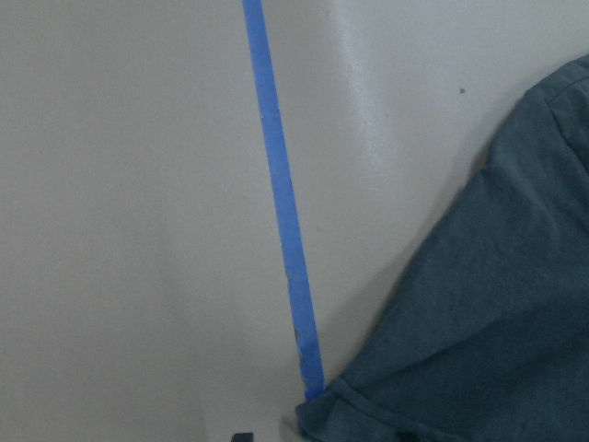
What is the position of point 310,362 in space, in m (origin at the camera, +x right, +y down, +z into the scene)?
(0.007, 0.060, 0.185)

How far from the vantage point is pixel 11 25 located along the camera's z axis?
0.186m

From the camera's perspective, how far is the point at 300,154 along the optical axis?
210mm

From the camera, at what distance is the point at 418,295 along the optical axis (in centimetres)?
20.1

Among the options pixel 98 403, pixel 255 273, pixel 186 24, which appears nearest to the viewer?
pixel 98 403

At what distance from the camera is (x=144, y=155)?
0.188 metres

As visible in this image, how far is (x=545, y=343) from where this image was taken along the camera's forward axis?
0.715 feet

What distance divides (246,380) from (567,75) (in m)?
0.272

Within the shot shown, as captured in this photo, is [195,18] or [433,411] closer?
[433,411]

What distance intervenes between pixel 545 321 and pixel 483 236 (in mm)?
54

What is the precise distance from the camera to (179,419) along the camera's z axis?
0.540ft

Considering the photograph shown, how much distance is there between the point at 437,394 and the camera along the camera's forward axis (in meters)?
0.194

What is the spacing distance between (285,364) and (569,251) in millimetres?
172

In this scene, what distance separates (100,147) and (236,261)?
7.5 cm

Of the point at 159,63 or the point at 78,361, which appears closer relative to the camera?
the point at 78,361

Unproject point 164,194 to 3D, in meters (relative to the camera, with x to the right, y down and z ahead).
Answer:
(-0.057, -0.012, 0.186)

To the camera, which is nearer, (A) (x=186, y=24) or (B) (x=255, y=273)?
(B) (x=255, y=273)

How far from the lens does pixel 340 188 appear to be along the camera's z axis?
212 millimetres

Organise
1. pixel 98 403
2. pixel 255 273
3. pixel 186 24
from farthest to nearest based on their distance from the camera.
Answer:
pixel 186 24 → pixel 255 273 → pixel 98 403

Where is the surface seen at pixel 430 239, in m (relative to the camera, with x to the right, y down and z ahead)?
(0.068, 0.008, 0.216)

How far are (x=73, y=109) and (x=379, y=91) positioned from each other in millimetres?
152

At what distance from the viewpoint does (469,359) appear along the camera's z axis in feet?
0.670

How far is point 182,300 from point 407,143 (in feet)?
0.464
